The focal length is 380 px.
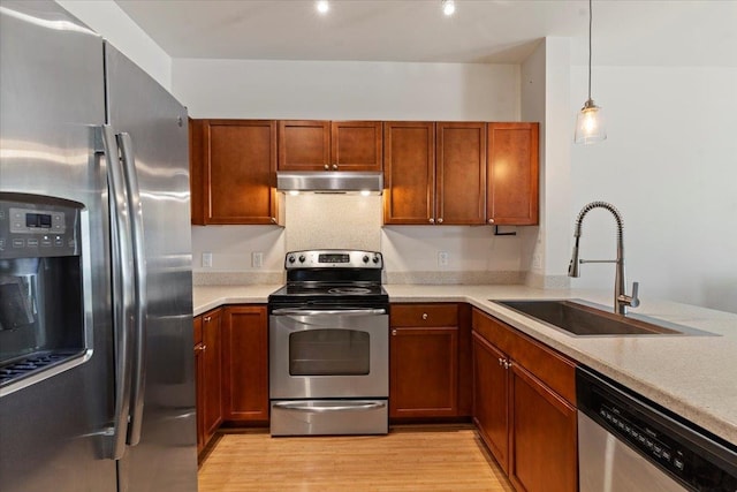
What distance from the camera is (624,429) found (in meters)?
1.03

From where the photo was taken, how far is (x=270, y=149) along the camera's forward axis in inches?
106

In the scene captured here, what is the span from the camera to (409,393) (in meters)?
2.49

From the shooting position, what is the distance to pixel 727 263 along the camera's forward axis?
10.1 feet

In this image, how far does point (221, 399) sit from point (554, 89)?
122 inches

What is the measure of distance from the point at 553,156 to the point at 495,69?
91cm

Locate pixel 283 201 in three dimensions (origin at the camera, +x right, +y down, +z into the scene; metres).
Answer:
(-0.66, -0.35, 2.92)

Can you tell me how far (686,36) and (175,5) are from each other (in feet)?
11.1

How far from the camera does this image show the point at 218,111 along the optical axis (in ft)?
9.74

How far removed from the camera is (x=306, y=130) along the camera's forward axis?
270 cm

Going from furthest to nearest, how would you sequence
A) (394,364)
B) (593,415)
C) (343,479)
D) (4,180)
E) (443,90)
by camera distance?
(443,90), (394,364), (343,479), (593,415), (4,180)

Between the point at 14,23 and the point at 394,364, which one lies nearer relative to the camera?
the point at 14,23

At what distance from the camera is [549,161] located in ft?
8.80

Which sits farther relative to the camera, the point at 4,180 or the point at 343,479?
the point at 343,479

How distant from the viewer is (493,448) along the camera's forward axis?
206 centimetres

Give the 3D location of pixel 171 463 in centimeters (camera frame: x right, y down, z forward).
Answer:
(-64, 71, 122)

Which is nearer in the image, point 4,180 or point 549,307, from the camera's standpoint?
point 4,180

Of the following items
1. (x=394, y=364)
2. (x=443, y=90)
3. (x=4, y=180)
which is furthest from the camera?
(x=443, y=90)

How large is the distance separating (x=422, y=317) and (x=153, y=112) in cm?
190

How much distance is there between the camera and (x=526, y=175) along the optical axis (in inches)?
109

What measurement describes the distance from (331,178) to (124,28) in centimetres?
154

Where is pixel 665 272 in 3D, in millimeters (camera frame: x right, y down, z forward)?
(2433, 217, 3080)

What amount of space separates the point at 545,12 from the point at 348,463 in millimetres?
2985
